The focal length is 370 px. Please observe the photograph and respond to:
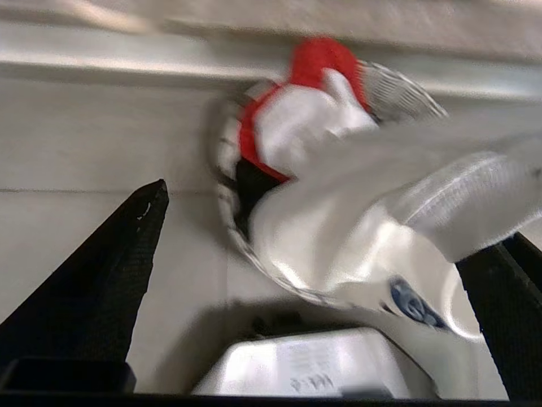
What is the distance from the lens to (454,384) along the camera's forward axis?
81.6cm

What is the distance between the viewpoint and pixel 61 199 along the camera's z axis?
0.755m

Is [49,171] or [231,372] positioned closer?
[231,372]

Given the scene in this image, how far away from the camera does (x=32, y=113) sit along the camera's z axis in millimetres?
780

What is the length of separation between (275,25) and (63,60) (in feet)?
1.471

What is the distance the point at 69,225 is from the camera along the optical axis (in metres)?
0.748

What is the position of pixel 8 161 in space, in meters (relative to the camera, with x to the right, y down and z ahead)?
(-0.539, -0.085, 0.754)

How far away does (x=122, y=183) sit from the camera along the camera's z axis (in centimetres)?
77.8

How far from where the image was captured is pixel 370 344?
58.0 centimetres

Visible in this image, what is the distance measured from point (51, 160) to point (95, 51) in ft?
0.792

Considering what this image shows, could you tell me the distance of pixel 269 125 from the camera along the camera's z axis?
0.522m

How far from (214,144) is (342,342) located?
0.485 metres

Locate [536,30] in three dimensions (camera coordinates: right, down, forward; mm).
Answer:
(513, -333, 704)

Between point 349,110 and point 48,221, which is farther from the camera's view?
point 48,221

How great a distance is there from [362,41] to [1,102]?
741 mm

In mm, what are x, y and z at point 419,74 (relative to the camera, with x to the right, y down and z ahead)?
(302, -262, 744)

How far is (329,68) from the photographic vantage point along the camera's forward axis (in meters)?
0.523

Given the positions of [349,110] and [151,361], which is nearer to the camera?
[349,110]

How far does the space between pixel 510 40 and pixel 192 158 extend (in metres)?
0.668

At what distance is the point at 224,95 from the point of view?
33.07 inches

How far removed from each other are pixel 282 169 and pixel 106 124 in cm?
47.6
